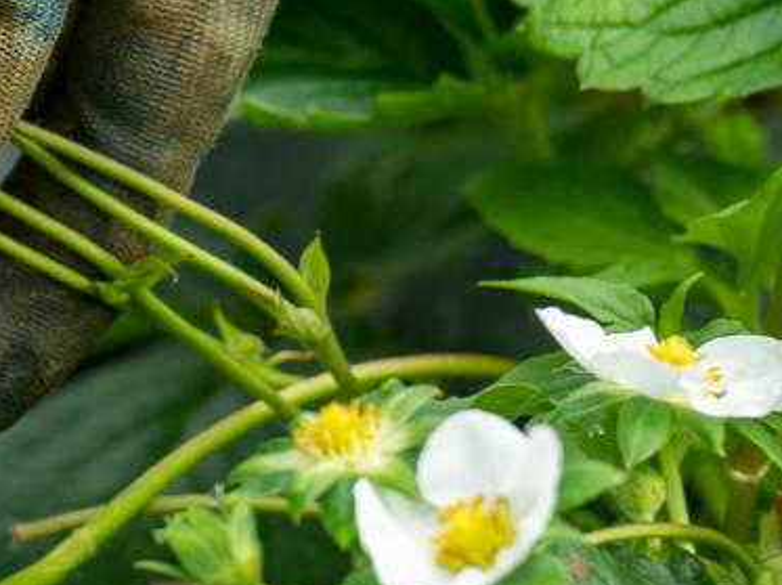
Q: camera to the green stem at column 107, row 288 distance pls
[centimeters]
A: The green stem at column 107, row 288 sits about 43.9 centimeters away.
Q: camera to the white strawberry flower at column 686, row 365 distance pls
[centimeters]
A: The white strawberry flower at column 686, row 365 sits about 39.0 centimeters away.
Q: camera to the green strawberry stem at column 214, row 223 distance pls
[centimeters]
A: The green strawberry stem at column 214, row 223 sits about 42.5 centimeters away.
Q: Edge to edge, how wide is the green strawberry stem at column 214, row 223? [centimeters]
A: Maybe 0.2 centimeters.
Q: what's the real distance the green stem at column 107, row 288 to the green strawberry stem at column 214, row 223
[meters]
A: ~0.022 meters
